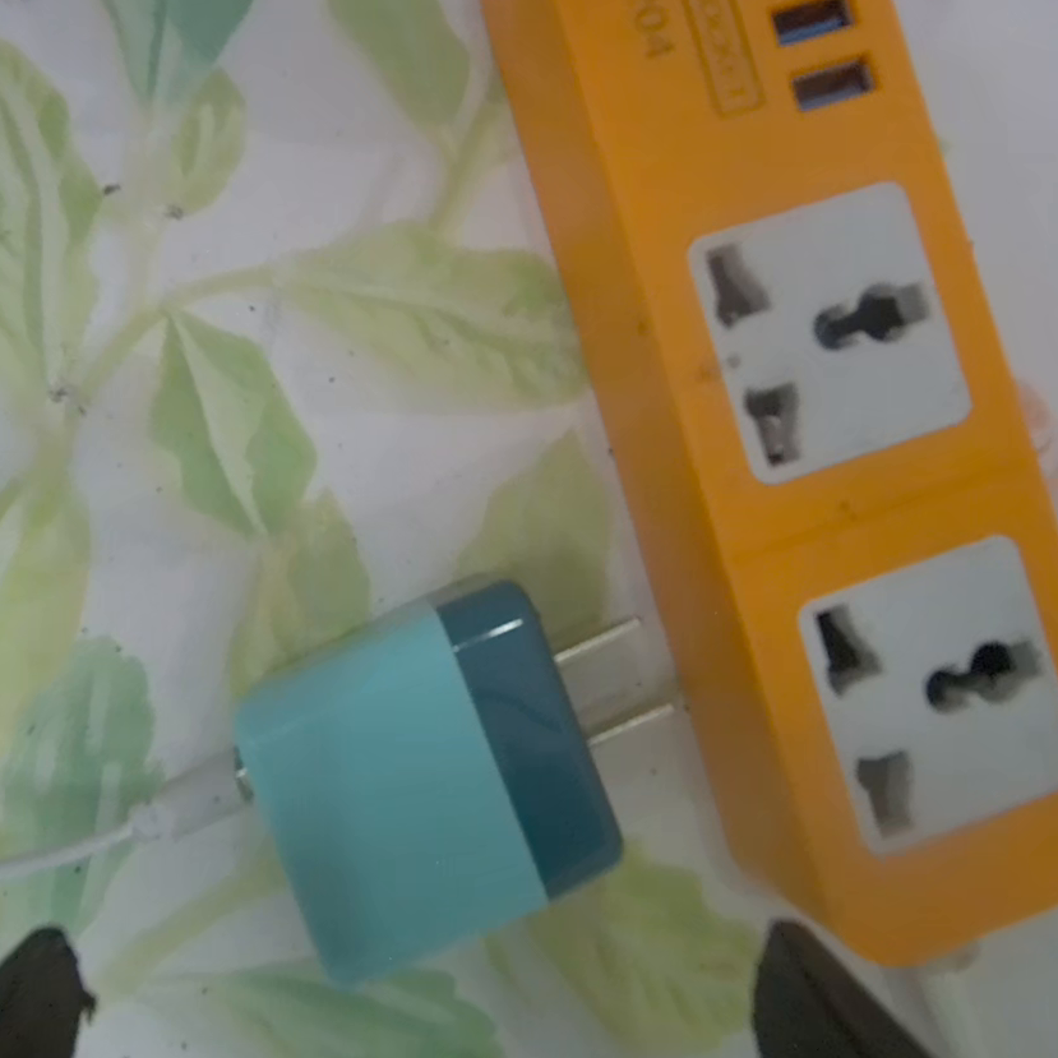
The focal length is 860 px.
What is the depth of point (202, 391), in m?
0.14
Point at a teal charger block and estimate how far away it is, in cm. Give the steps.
Position in the image: (415, 748)
Edge pixels: (275, 839), (574, 717)
Apparent span = sqrt((574 - 275)^2 + (839 - 717)^2) = 323 px
True span: about 4.3 cm
Distance from the camera = focal length * true span / apparent span = 860 * 4.3 / 323 = 11.4 cm
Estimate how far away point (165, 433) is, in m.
0.14
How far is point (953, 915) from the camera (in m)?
0.11
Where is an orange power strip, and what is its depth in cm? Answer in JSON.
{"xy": [916, 759], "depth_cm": 11.3}
